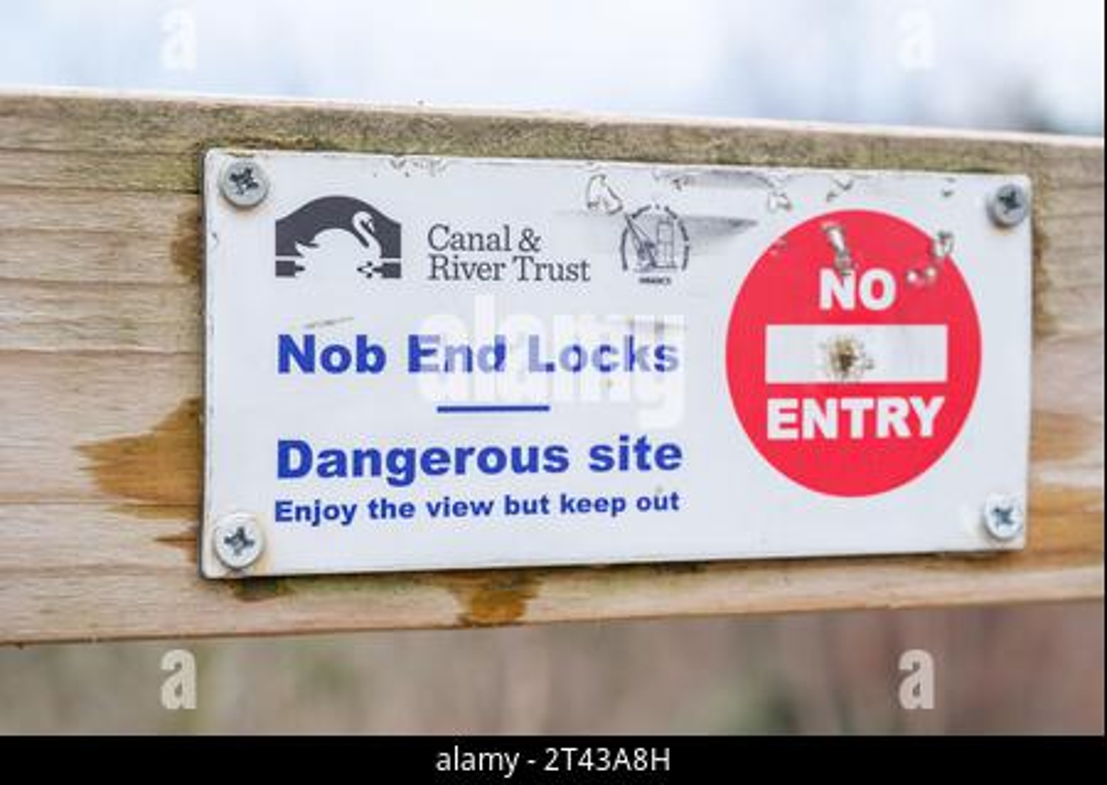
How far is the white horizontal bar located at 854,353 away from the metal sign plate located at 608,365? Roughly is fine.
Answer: The distance from the white horizontal bar located at 854,353 to the metal sign plate located at 608,365 is 9 centimeters.
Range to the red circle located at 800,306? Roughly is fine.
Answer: From the lens, the red circle located at 800,306 is about 76 centimeters away.
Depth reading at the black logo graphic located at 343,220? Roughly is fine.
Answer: From where the picture was taken, the black logo graphic located at 343,220 is about 71 centimeters away.
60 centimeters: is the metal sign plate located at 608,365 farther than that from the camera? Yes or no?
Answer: Yes.
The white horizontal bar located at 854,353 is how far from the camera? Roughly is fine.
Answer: The white horizontal bar located at 854,353 is at a depth of 76 centimeters.
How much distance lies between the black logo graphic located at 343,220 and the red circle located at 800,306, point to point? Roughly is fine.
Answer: In the real scene, the black logo graphic located at 343,220 and the red circle located at 800,306 are separated by 17 centimeters, point to point.
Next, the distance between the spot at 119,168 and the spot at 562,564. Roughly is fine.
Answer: The estimated distance from the spot at 562,564 to the spot at 119,168 is 20 centimeters.
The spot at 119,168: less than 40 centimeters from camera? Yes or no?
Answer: No.
